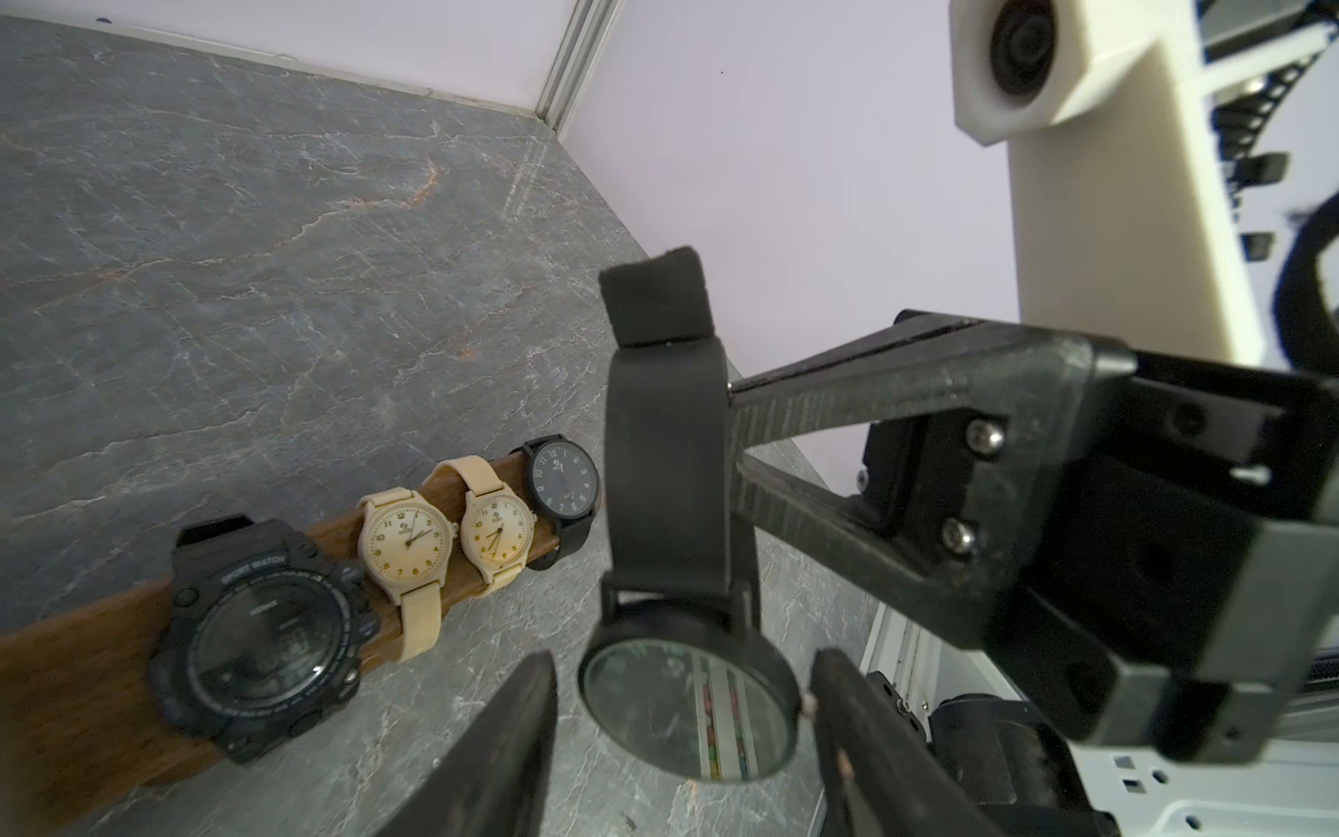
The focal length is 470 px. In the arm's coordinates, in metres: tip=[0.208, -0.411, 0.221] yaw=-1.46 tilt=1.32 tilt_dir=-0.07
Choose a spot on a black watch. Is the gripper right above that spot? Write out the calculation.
Black watch: pixel (685, 706)
Where the gripper would land: (676, 678)
Offset right in the image ≈ -0.006 m
Offset up in the image ≈ -0.007 m
Image right, in the arm's axes = (cos(yaw), sin(yaw)) = (cos(-1.46), sin(-1.46)) = (0.111, -0.994)
Image up, in the arm's axes = (-sin(yaw), cos(yaw)) = (0.994, 0.111)
Move = offset right * image right + offset up * image up = -0.006 * (0.111, -0.994) + (-0.007) * (0.994, 0.111) = (-0.008, 0.005) m
Goal = tip + move = (0.208, -0.411) + (-0.008, 0.005) = (0.200, -0.406) m
Distance to move = sqrt((-0.008)^2 + 0.005^2) = 0.009 m
Lined up (within 0.02 m)? 0.009 < 0.02, so yes
